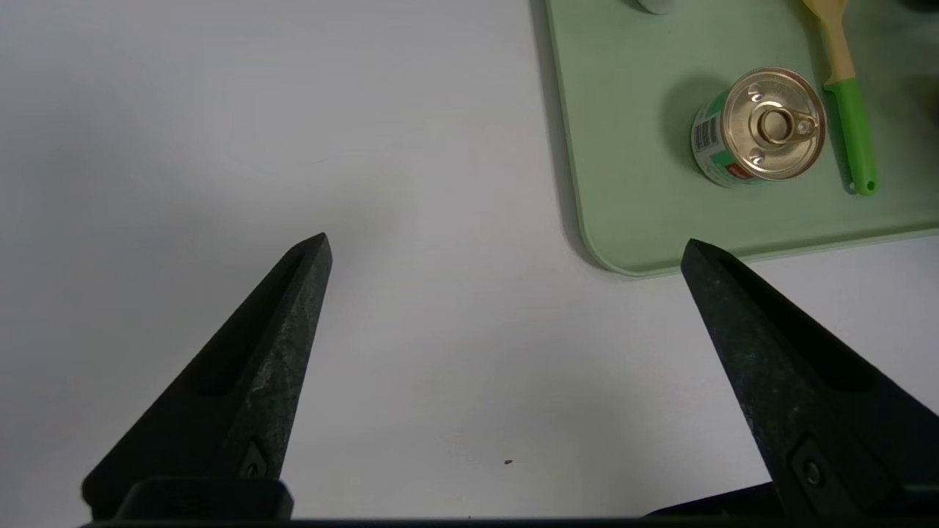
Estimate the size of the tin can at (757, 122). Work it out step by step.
True span ≈ 6.3 cm
Edges: (752, 70), (763, 179)
Span in pixels = sqrt((763 - 752)^2 + (179 - 70)^2) = 110 px
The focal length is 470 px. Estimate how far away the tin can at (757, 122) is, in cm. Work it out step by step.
Distance from the camera = focal length * true span / span in pixels = 470 * 6.3 / 110 = 26.9 cm
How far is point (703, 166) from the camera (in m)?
0.29
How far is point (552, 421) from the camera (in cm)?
27.9
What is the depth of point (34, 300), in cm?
24.2
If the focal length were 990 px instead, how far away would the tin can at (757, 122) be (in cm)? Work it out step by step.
Distance from the camera = focal length * true span / span in pixels = 990 * 6.3 / 110 = 56.7 cm
